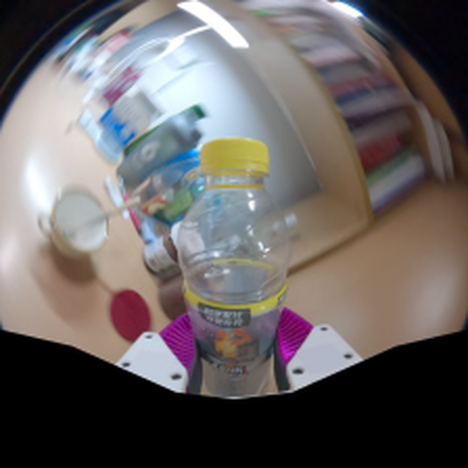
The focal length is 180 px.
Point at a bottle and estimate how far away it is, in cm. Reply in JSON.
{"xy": [235, 249], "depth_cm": 7.6}
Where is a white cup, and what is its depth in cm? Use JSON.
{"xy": [86, 207], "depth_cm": 19.5}
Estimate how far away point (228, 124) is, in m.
0.550
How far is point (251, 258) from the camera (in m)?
0.077
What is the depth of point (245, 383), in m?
0.098
